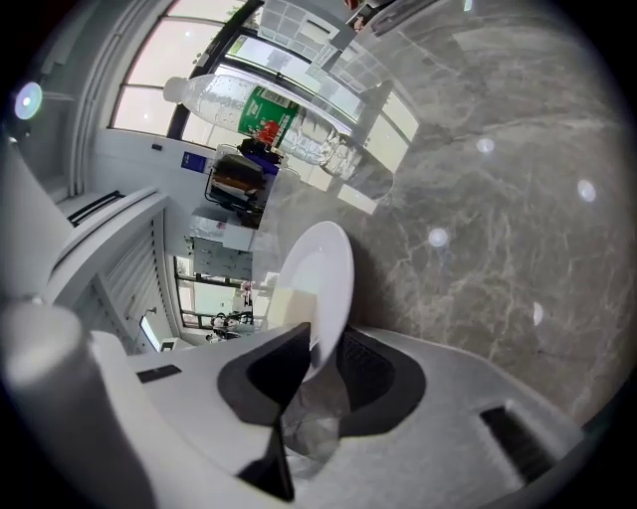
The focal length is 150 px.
more distant of pixel (268, 250) / pixel (344, 206): pixel (268, 250)
more distant of pixel (311, 177) / the plate at (325, 267): pixel (311, 177)
more distant of pixel (221, 193) / pixel (347, 208): pixel (221, 193)
more distant of pixel (435, 162) / pixel (241, 270): pixel (241, 270)
the plate at (325, 267) ↔ pixel (221, 193) distance: 287.1 centimeters
d(pixel (268, 250), pixel (311, 177)): 21.1 centimeters
